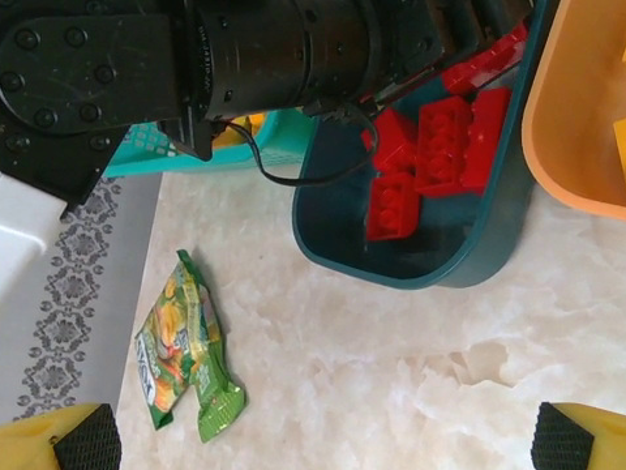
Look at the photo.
Assess if the spot at column 471, row 136 is at a larger distance from the camera than the spot at column 464, row 59.
Yes.
If I drew a straight line from the spot at column 577, row 52 to the spot at column 374, row 171, how long would it be? Reply in plain English.
Straight line: 0.176 m.
From where the camera sits, does the spot at column 374, row 171 lie nearer than the spot at column 577, row 52?
No.
how much farther is the spot at column 371, row 184 compared to the spot at column 540, row 195
Reply in plain English.
0.073 m.
How far does the spot at column 174, row 320 lie from the point of view of this shot? Reply in plain English.
That's 0.559 m.
I want to know how far the spot at column 471, row 136 is from the spot at column 464, row 59. Reply in plain English.
Roughly 0.081 m.
